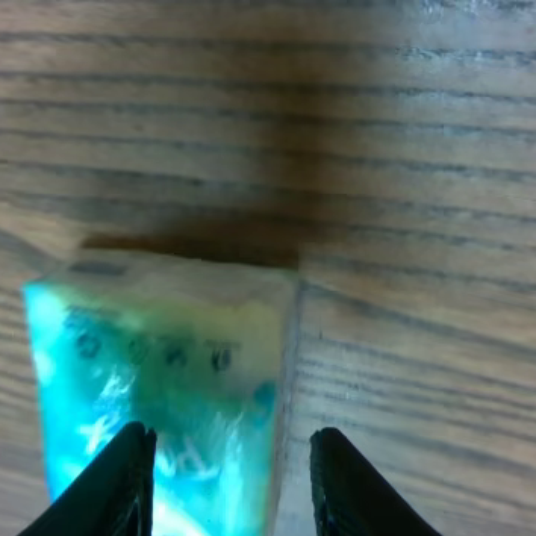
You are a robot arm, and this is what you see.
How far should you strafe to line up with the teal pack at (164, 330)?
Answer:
14 millimeters to the left
